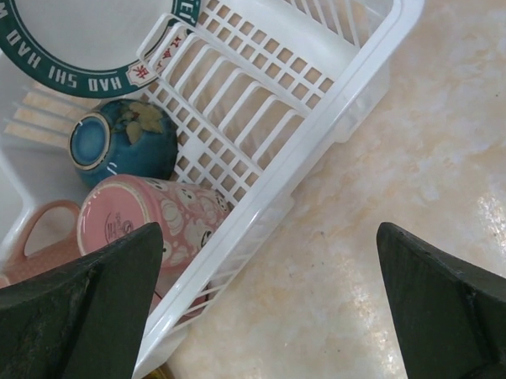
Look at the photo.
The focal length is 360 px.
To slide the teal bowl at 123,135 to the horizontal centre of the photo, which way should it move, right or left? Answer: Right.
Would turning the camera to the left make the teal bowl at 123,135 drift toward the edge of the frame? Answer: No.
